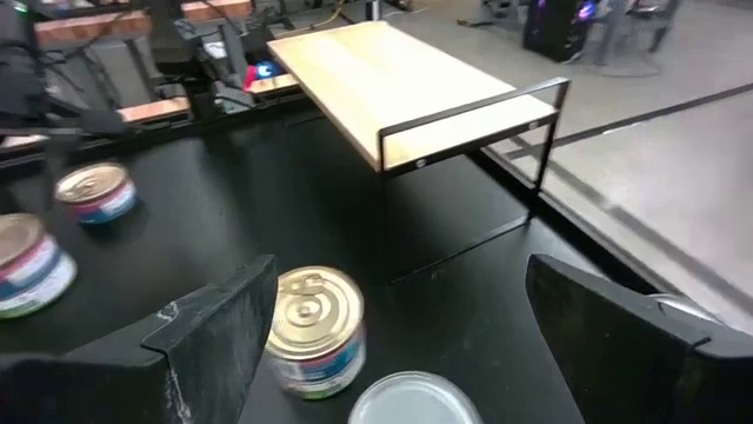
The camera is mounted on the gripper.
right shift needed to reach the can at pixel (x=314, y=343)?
No.
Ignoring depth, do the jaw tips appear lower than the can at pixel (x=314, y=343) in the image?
No.
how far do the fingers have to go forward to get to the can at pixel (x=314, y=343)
Roughly 13.2cm.
